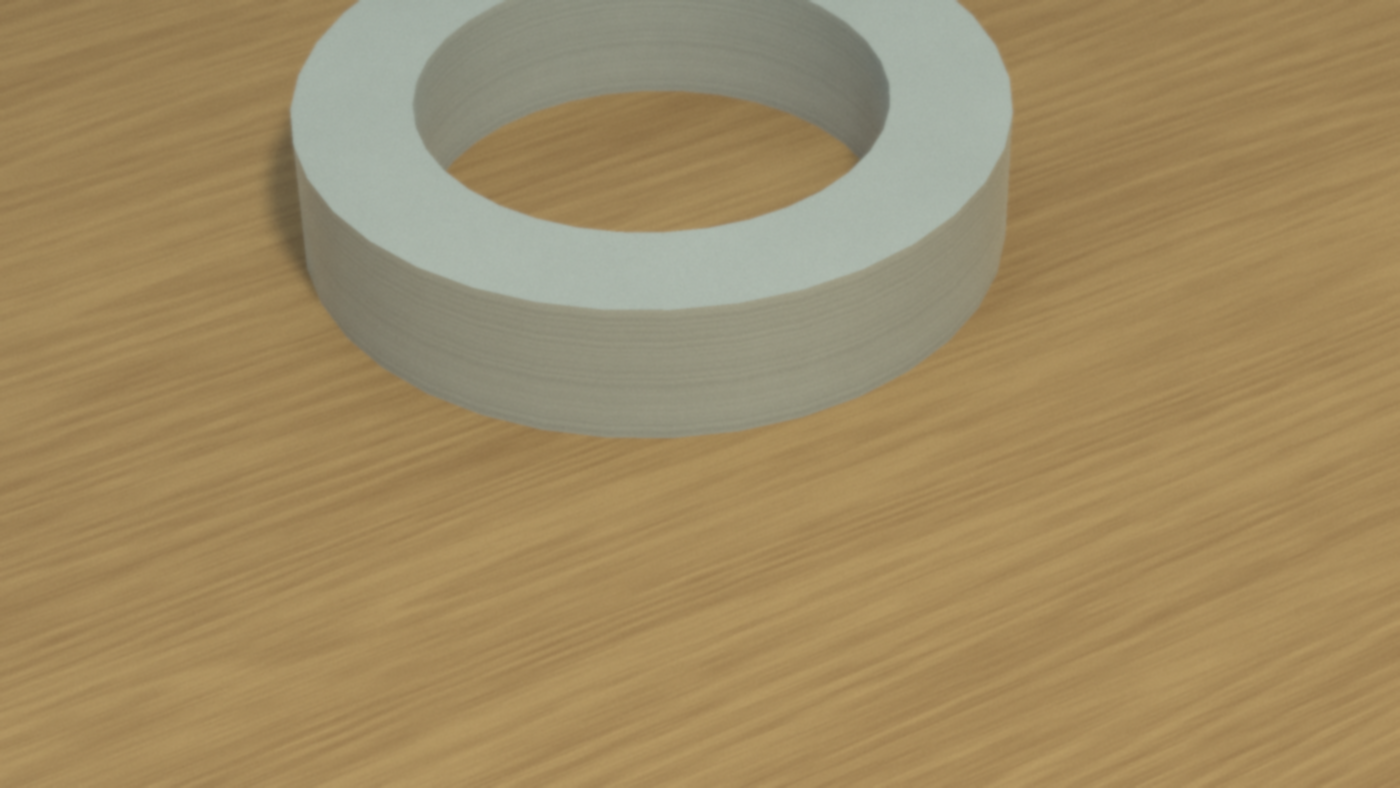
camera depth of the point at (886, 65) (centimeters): 50
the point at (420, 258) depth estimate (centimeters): 46
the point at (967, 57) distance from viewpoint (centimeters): 50
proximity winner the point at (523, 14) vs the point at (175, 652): point at (175, 652)
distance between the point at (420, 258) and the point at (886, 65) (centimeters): 9
